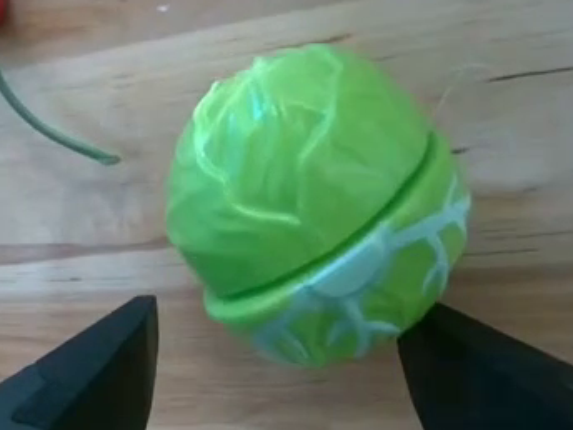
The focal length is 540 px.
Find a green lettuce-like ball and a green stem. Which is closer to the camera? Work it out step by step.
Green lettuce-like ball: pixel (313, 207), depth ≈ 7.5 cm
Green stem: pixel (14, 99), depth ≈ 12.4 cm
Depths: 7.5 < 12.4
Answer: green lettuce-like ball
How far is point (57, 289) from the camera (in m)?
0.13
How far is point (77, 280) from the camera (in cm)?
13.1
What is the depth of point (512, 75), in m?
0.10
